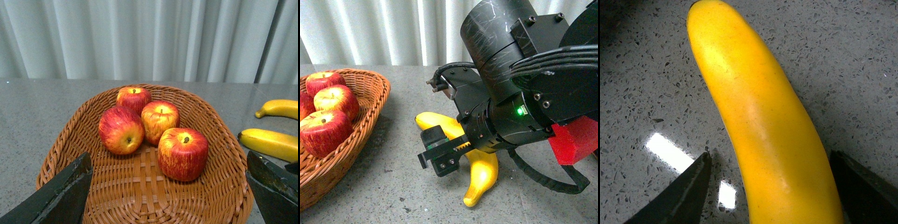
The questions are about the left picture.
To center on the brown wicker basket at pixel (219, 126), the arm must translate right.
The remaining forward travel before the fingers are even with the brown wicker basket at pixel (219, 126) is 0.16 m.
